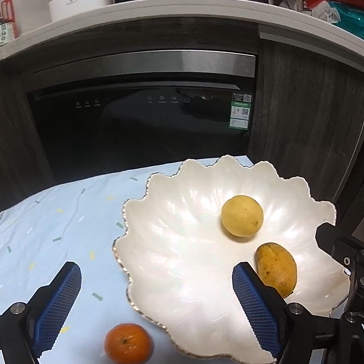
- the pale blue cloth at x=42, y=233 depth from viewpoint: 28 centimeters.
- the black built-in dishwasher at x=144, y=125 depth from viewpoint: 51 centimeters.
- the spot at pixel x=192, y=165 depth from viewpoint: 32 centimeters.
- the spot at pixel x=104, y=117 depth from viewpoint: 50 centimeters.
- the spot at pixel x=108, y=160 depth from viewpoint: 58 centimeters.
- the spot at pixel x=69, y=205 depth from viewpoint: 34 centimeters.
